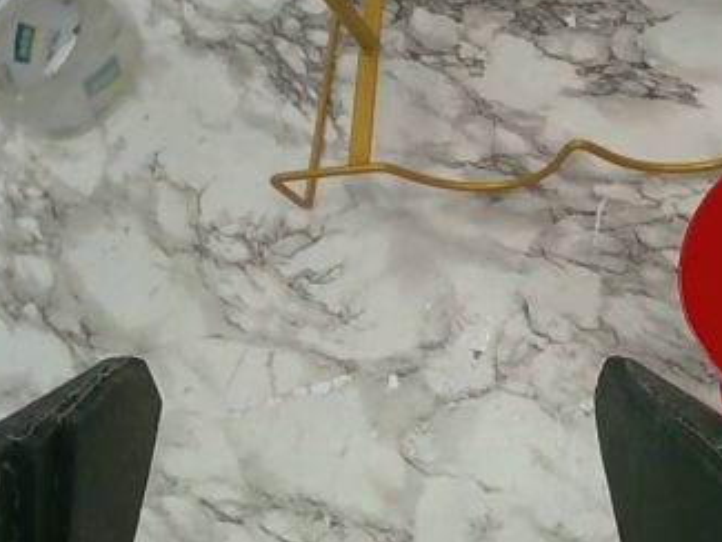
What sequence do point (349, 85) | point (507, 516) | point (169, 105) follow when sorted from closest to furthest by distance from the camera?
1. point (507, 516)
2. point (349, 85)
3. point (169, 105)

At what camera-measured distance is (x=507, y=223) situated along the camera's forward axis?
45.7 cm

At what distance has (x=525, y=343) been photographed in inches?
17.00

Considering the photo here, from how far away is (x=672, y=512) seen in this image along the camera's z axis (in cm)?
10.4

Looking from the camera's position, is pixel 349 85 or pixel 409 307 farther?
pixel 349 85

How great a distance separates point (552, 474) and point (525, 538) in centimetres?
3.2

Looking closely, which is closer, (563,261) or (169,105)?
(563,261)

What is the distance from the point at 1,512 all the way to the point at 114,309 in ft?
1.549

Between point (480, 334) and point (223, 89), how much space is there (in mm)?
251

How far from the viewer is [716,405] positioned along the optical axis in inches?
15.19

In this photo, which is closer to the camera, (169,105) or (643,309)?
(643,309)

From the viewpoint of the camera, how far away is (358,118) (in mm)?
461

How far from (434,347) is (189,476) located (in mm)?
157

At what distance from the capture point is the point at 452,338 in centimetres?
44.9

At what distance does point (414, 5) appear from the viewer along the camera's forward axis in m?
0.533

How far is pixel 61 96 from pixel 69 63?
0.080ft

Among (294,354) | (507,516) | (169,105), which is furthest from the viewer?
(169,105)

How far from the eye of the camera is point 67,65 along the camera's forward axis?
586mm

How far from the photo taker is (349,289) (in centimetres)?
48.4

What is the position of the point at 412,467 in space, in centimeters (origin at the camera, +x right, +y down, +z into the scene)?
(2.6, 9.8, 43.6)

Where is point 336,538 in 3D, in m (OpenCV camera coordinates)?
(-0.012, 0.135, 0.441)

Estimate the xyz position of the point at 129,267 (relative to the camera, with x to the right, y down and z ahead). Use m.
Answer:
(-0.145, -0.002, 0.559)
